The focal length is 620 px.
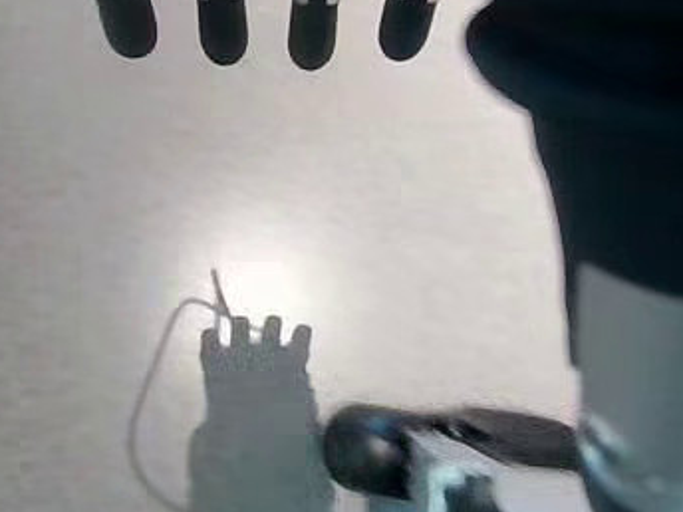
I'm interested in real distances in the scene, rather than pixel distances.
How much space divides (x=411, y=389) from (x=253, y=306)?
0.429 ft

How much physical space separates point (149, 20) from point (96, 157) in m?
0.342

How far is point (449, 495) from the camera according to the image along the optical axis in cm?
25.0

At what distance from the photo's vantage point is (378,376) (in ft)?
1.494

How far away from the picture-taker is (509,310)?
48.4 centimetres

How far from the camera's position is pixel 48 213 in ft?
1.478

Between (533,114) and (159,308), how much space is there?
40.5 centimetres

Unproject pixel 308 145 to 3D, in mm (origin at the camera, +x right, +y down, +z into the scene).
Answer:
(-27, -90, 499)

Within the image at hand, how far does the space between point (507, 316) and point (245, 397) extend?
0.676ft

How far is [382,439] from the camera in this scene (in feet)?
1.295

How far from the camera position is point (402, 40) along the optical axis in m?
0.186

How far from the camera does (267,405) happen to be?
43.7 centimetres

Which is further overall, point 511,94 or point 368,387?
point 368,387

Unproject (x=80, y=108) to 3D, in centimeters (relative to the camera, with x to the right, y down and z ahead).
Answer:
(-20.9, -11.9, 47.8)

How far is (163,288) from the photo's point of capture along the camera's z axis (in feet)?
1.473

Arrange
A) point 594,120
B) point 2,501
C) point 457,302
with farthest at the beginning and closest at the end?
point 457,302 > point 2,501 > point 594,120

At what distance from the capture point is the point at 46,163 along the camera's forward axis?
1.513ft

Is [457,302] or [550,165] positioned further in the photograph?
[457,302]

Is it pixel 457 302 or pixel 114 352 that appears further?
pixel 457 302

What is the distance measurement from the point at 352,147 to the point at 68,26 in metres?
0.256

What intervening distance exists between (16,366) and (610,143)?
0.442 metres

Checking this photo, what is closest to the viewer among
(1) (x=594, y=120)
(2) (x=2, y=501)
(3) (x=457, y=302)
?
(1) (x=594, y=120)

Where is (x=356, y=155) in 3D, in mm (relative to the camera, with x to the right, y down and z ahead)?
(11, -82, 503)
